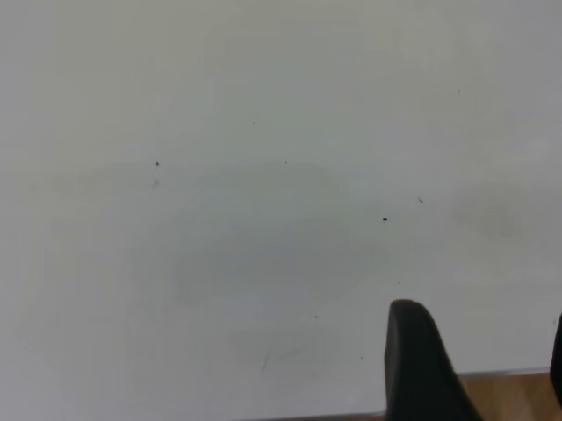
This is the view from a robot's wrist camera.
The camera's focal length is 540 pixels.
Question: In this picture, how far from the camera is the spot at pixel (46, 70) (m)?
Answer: 0.539 m

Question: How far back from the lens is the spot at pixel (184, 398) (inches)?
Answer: 15.8 in

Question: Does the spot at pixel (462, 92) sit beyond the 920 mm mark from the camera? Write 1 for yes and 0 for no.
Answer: 0

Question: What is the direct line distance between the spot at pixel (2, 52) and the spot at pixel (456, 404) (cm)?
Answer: 59.5 cm

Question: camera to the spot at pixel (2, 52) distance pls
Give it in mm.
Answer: 549 mm

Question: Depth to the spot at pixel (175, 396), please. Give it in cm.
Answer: 40.3 cm

